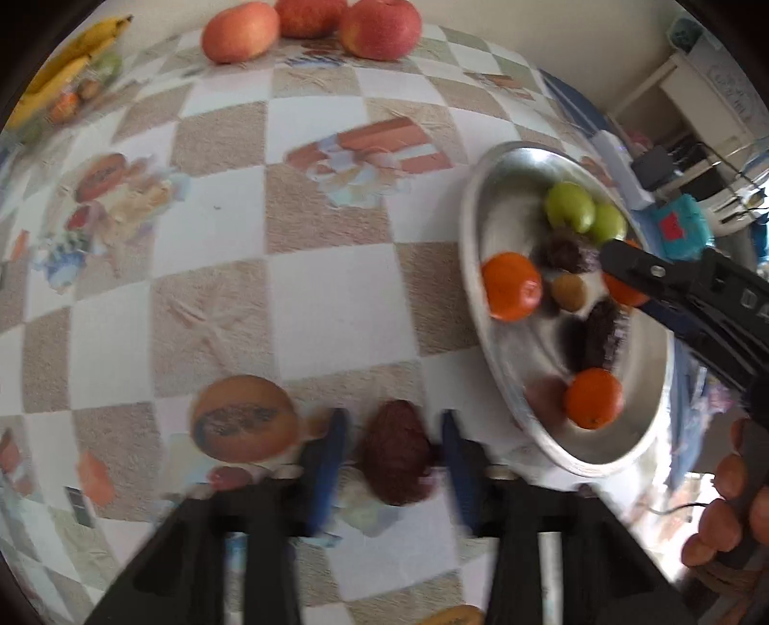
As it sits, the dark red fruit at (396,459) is 2.5 centimetres tall.
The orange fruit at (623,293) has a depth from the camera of 11.4 centimetres.
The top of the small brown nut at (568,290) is 2.3 centimetres above the table.
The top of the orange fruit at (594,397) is 3.5 centimetres above the table.
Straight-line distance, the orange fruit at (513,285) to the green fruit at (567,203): 9.7 centimetres.
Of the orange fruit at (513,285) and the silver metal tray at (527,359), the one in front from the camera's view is the orange fruit.
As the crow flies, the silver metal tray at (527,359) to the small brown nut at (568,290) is 5.1 centimetres.
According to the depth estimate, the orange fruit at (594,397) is 13.6 centimetres from the camera.
